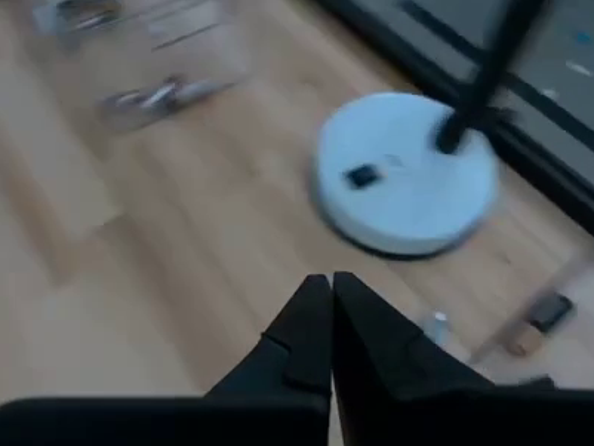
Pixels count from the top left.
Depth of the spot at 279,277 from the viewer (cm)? 31.9 cm
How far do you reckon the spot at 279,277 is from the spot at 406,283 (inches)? 3.3 in
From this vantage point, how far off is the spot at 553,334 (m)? 0.309 m
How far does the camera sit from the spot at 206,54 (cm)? 41.6 cm
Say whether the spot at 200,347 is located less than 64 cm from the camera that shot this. Yes
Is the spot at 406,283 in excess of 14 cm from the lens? Yes
